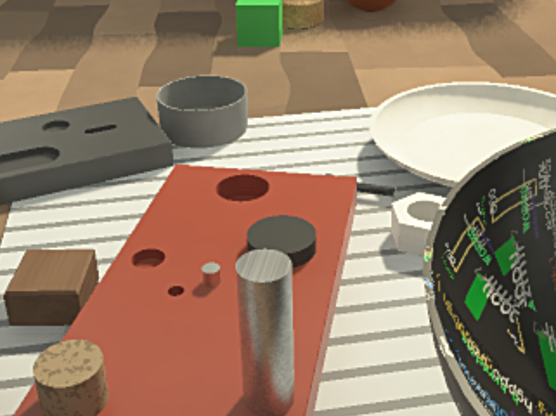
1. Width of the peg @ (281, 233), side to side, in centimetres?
About 3.3 centimetres
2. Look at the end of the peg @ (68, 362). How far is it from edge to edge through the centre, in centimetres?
About 2.4 centimetres
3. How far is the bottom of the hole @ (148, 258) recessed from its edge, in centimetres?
About 0.6 centimetres
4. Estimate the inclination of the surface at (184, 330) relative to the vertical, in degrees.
About 90 degrees
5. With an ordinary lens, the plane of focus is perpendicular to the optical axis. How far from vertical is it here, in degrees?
About 31 degrees
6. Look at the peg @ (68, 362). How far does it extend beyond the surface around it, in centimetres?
About 1.8 centimetres
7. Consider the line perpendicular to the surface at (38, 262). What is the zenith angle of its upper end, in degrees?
About 0 degrees
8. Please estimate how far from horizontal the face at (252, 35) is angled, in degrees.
About 90 degrees
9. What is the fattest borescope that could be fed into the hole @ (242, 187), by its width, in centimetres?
About 2.9 centimetres
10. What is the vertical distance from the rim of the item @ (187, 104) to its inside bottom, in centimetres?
About 2.3 centimetres
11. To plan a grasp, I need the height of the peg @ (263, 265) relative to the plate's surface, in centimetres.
About 5.8 centimetres
